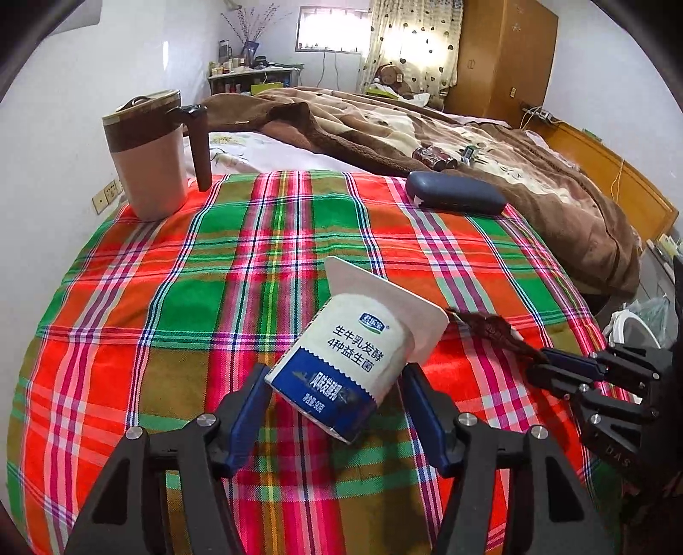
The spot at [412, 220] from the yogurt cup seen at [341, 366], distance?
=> 20.1 centimetres.
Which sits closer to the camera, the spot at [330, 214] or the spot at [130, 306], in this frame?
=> The spot at [130, 306].
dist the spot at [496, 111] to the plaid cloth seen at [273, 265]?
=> 217.3 centimetres.
